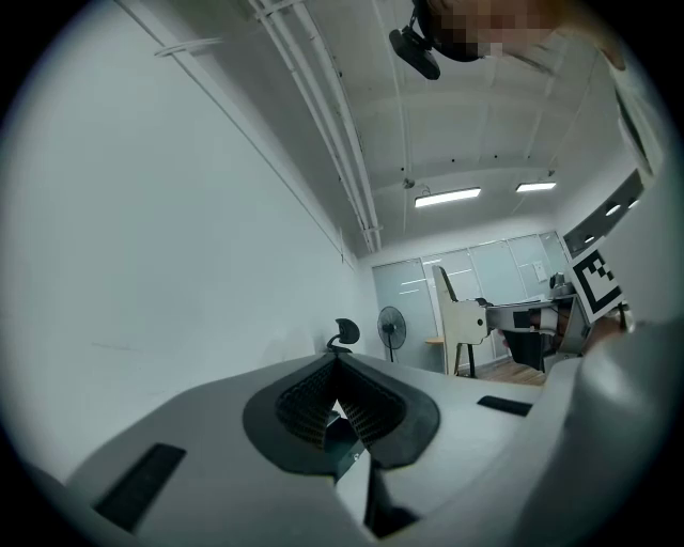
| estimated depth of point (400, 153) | 242.2 centimeters |
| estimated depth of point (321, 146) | 206.6 centimeters |
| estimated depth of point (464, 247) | 315.7 centimeters |
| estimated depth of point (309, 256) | 132.1 centimeters |
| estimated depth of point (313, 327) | 114.5 centimeters |
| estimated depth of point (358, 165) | 161.6 centimeters |
